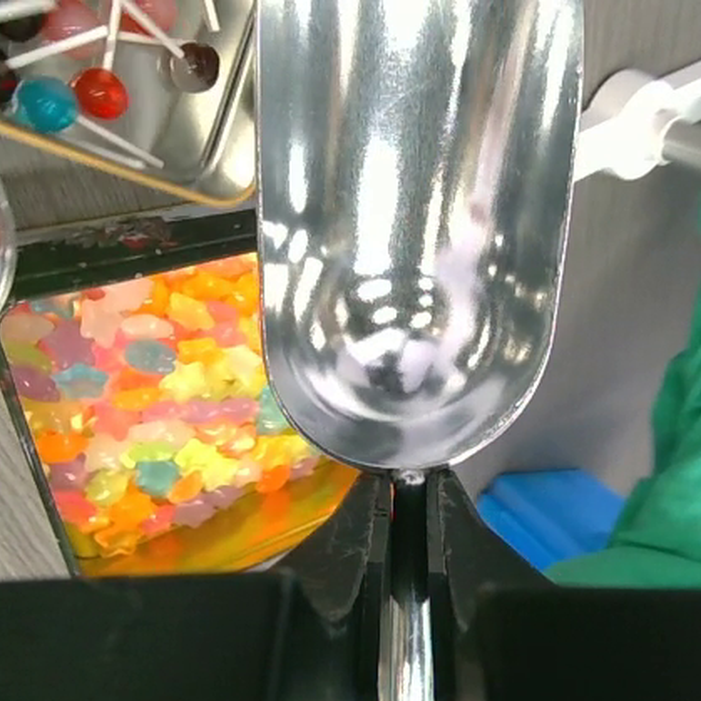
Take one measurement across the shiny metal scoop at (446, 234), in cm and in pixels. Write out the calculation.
Real span ≈ 6.0 cm
Opposite edges: (261, 234), (564, 234)
Span in the image = 564 − 261 = 303 px
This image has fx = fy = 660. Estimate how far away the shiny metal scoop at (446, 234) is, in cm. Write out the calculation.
Depth = focal length × real span / span in the image = 660 × 6.0 / 303 = 13.1 cm
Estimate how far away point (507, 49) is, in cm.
11.8
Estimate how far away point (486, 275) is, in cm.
13.2
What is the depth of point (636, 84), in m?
0.37
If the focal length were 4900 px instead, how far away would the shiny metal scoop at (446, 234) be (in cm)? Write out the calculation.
Depth = focal length × real span / span in the image = 4900 × 6.0 / 303 = 97.0 cm
